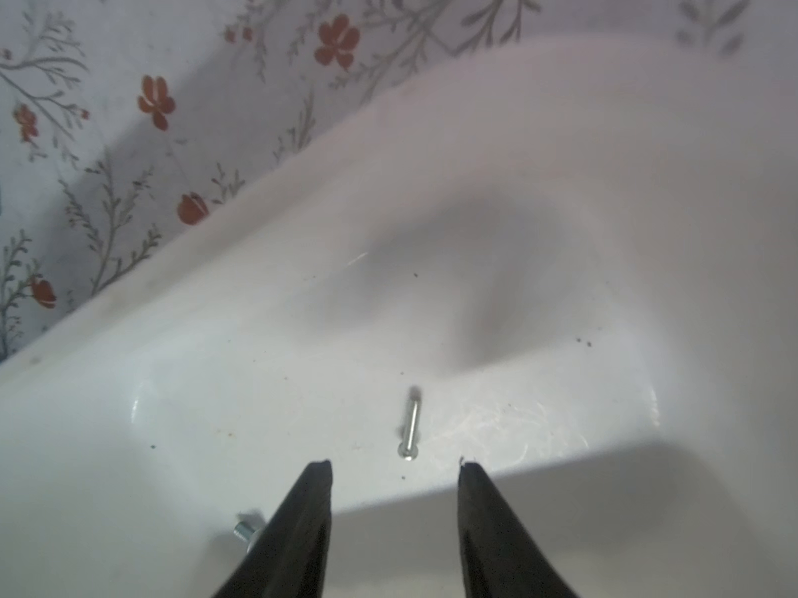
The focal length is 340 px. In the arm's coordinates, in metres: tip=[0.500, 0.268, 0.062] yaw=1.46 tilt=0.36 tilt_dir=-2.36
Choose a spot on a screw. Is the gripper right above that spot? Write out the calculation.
Screw: at (408, 451)
Where the gripper would land: (419, 415)
Offset right in the image ≈ -0.003 m
Offset up in the image ≈ -0.015 m
Image right, in the arm's axes = (cos(yaw), sin(yaw)) = (cos(1.46), sin(1.46)) = (0.111, 0.994)
Image up, in the arm's axes = (-sin(yaw), cos(yaw)) = (-0.994, 0.111)
Move = offset right × image right + offset up × image up = -0.003 × (0.111, 0.994) + (-0.015) × (-0.994, 0.111) = (0.015, -0.005) m
Goal = tip + move = (0.500, 0.268) + (0.015, -0.005) = (0.515, 0.263) m
Length of the move = √(0.015² + (-0.005)²) = 0.016 m
Lined up (within 0.02 m)? 0.016 < 0.02, so yes
